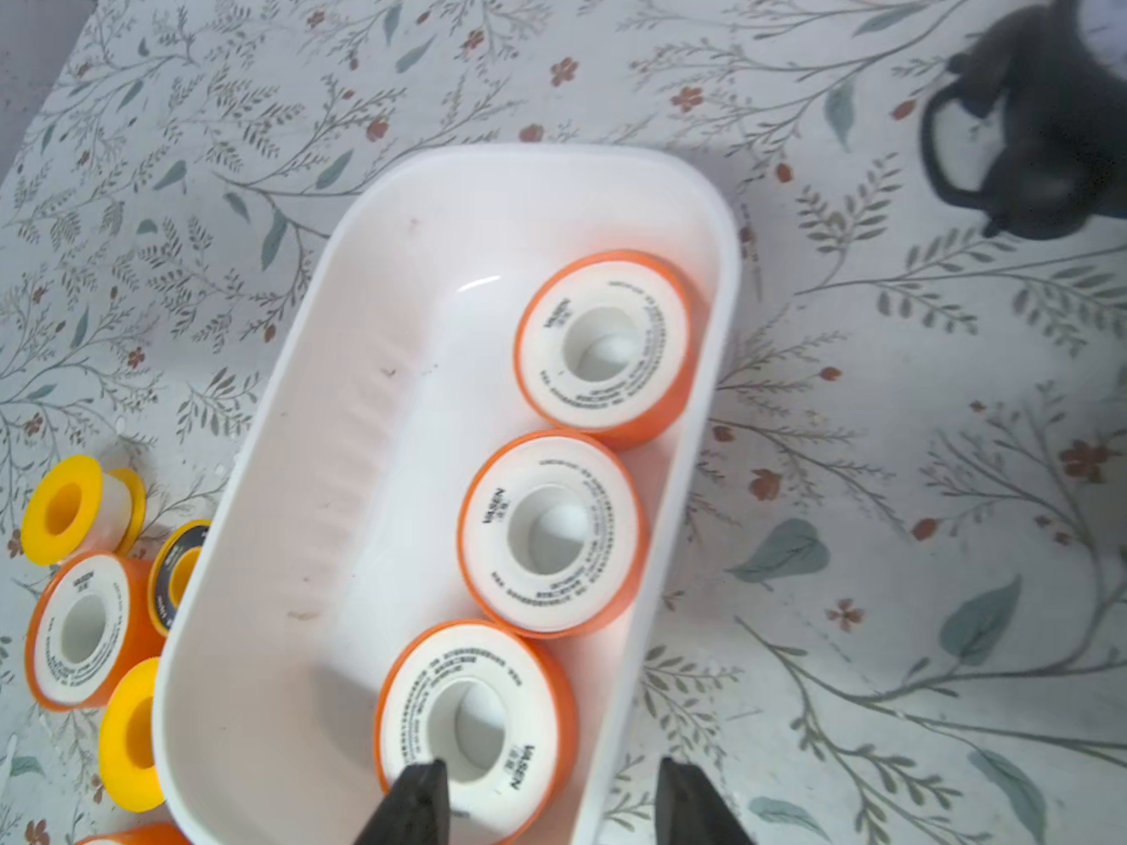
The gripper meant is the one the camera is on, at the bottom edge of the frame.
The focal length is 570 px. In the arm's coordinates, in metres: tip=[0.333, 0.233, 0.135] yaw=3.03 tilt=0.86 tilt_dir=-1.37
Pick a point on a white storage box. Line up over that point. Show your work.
White storage box: at (388, 409)
Spot straight below the gripper: (626, 764)
Error right in the image ≈ -0.119 m
Error up in the image ≈ 0.133 m
Image right, in the arm's axes = (cos(yaw), sin(yaw)) = (cos(3.03), sin(3.03)) = (-0.994, 0.111)
Image up, in the arm's axes = (-sin(yaw), cos(yaw)) = (-0.111, -0.994)
Move = error right × image right + error up × image up = -0.119 × (-0.994, 0.111) + 0.133 × (-0.111, -0.994) = (0.104, -0.145) m
Target = tip + move = (0.333, 0.233) + (0.104, -0.145) = (0.437, 0.088) m
Distance to move = √(0.104² + (-0.145)²) = 0.178 m
Lined up before the move (within 0.02 m)? 0.178 ≥ 0.02, so no
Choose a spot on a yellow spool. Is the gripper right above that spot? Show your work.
Yellow spool: at (127, 770)
Spot straight below the gripper: (626, 764)
Error right in the image ≈ -0.229 m
Error up in the image ≈ -0.016 m
Image right, in the arm's axes = (cos(yaw), sin(yaw)) = (cos(3.03), sin(3.03)) = (-0.994, 0.111)
Image up, in the arm's axes = (-sin(yaw), cos(yaw)) = (-0.111, -0.994)
Move = error right × image right + error up × image up = -0.229 × (-0.994, 0.111) + (-0.016) × (-0.111, -0.994) = (0.229, -0.010) m
Target = tip + move = (0.333, 0.233) + (0.229, -0.010) = (0.562, 0.223) m
Distance to move = √(0.229² + (-0.010)²) = 0.229 m
Lined up (within 0.02 m)? 0.229 ≥ 0.02, so no
